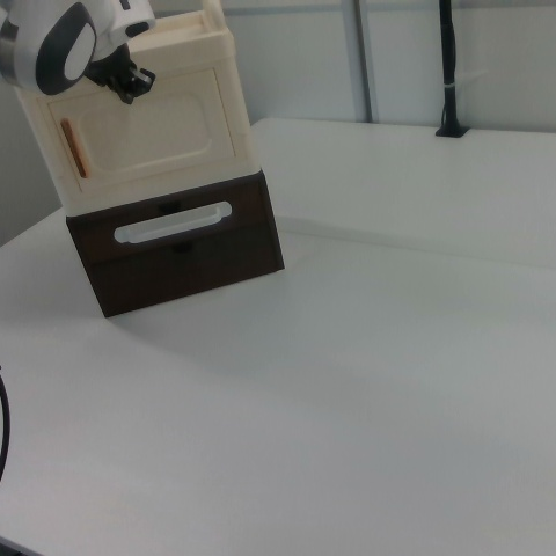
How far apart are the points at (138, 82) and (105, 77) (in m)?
0.06
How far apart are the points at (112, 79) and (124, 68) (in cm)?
3.7
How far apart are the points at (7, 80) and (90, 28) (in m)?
0.12
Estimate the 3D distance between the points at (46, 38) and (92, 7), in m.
0.09
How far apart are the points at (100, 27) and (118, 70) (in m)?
0.10
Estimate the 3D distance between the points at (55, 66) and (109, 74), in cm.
18.8
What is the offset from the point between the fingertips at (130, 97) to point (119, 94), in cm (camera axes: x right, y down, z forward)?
-0.6, 0.3, -3.3
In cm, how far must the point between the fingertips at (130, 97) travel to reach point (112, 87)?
5.6
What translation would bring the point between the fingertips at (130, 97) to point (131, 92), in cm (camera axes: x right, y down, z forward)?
2.0, 0.6, -5.8
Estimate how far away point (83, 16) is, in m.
0.83
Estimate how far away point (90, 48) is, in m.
0.85
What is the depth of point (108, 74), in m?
0.99
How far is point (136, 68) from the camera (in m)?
1.03
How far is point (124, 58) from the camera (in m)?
0.99
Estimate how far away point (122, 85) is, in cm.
105.5
